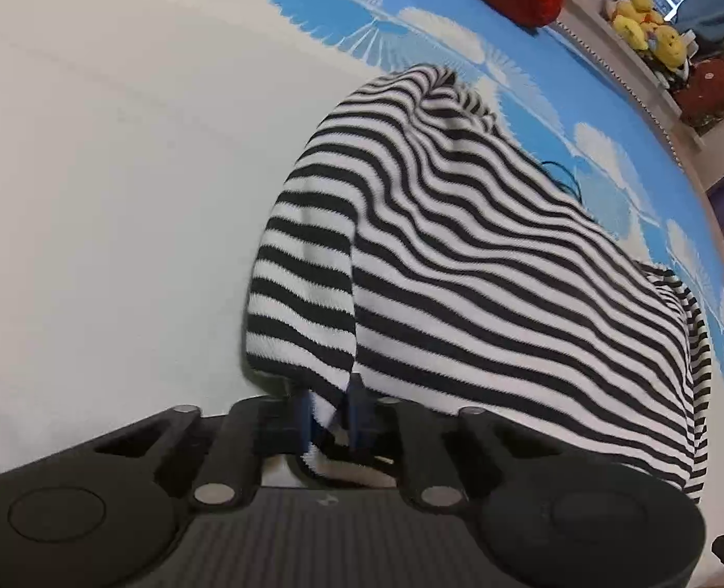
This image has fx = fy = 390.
Question: Say how far the spot at pixel (611, 52) is from the striped garment at (471, 263). Give it in centimetres. (Use 'can't see it' if it's out of view.)
Answer: Close to 139.4cm.

